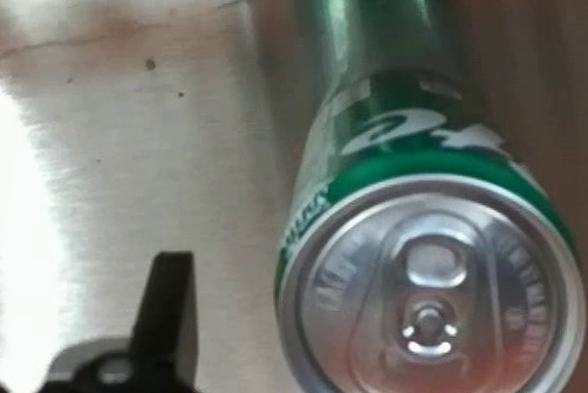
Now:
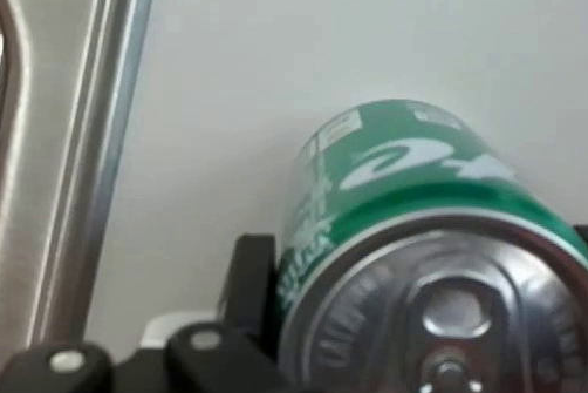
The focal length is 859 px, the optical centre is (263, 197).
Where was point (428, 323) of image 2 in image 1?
moved
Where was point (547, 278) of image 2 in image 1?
moved
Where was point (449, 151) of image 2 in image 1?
moved
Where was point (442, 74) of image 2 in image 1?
out of view
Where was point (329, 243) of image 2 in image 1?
moved
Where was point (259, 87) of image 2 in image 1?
out of view
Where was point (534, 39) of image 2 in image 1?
out of view
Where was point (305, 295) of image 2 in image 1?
moved
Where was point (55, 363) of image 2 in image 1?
on the gripper
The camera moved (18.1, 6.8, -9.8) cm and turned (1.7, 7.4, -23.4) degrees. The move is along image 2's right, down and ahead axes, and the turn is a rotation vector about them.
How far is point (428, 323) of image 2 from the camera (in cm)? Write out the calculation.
Same point in image 1: it moved, so can't triangulate
Depth ≈ 13.9 cm
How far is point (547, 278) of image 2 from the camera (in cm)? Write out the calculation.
Same point in image 1: it moved, so can't triangulate
Depth ≈ 13.7 cm
